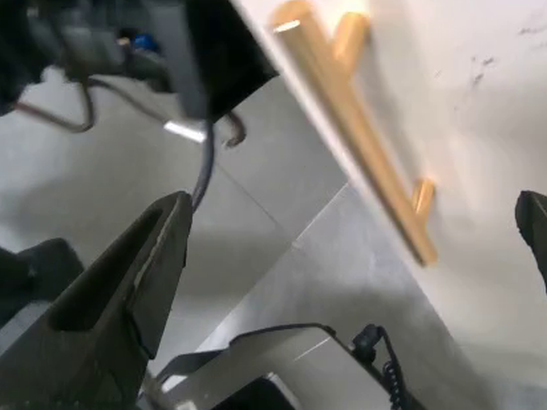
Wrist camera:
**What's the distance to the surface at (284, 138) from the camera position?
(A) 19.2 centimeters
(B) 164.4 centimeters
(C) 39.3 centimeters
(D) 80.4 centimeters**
(D) 80.4 centimeters

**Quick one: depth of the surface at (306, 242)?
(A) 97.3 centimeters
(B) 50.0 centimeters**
(A) 97.3 centimeters

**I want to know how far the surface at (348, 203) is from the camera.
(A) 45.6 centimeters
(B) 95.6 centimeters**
(B) 95.6 centimeters

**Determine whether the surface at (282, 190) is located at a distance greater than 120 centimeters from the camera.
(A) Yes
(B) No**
(B) No

